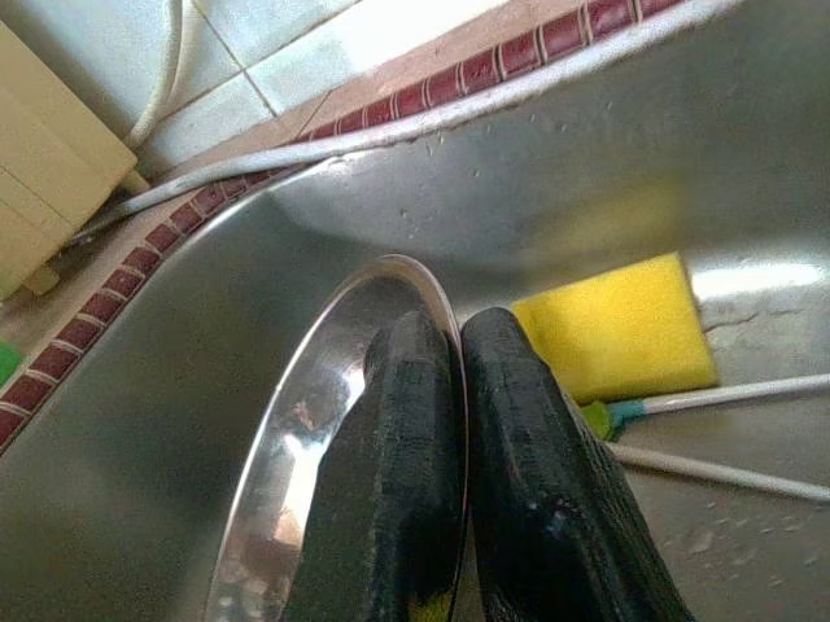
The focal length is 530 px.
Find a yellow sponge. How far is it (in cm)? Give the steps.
Pixel: (616, 331)
Endpoints: (595, 277), (632, 397)
Size in the image = sqrt((632 - 595)^2 + (397 - 277)^2) = 126 px
True size ≈ 6.3 cm
Depth = focal length * true size / size in the image = 530 * 6.3 / 126 = 26.5 cm
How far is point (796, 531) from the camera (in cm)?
19.1
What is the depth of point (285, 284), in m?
0.334
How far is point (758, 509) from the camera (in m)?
0.202
